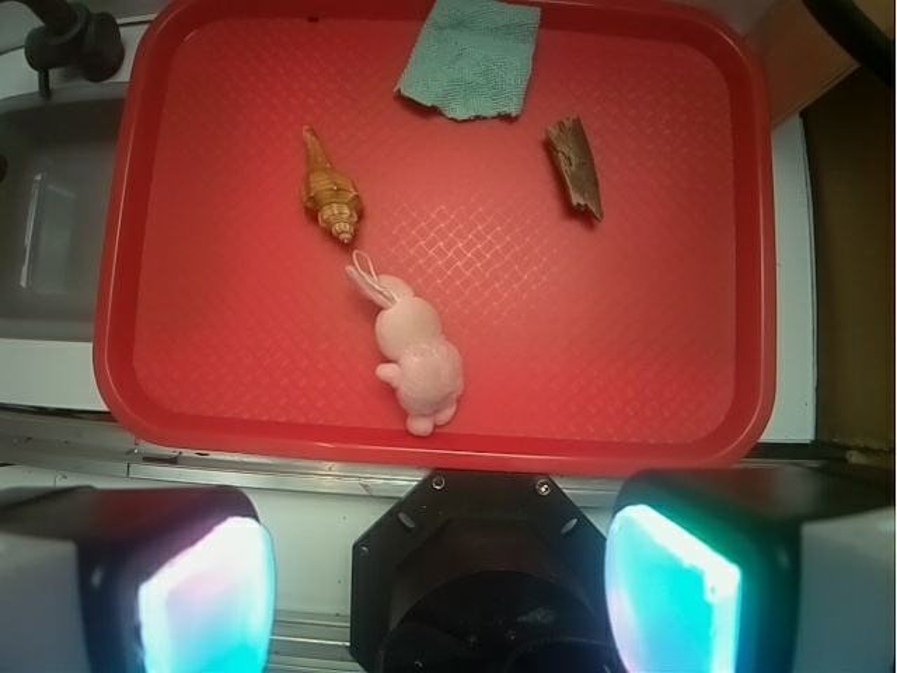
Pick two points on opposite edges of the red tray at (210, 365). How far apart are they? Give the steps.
Real size ≈ 40.8 cm
Edge pixels: (105, 237), (772, 237)
Size in the image = 772 - 105 = 667 px
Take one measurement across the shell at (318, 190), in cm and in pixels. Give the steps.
Real size ≈ 2.8 cm
Edge pixels: (302, 203), (341, 174)
Size in the image = sqrt((341 - 302)^2 + (203 - 174)^2) = 49 px
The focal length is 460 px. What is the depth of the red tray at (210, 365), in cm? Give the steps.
Depth = focal length * real size / size in the image = 460 * 40.8 / 667 = 28.1 cm
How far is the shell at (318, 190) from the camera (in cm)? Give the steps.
Depth = focal length * real size / size in the image = 460 * 2.8 / 49 = 26.3 cm
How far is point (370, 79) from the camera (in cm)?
29.0
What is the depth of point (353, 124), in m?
0.288
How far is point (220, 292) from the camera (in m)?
0.281
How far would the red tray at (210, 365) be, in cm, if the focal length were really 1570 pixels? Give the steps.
Depth = focal length * real size / size in the image = 1570 * 40.8 / 667 = 96.0 cm
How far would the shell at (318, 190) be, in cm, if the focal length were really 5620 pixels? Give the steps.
Depth = focal length * real size / size in the image = 5620 * 2.8 / 49 = 321.1 cm
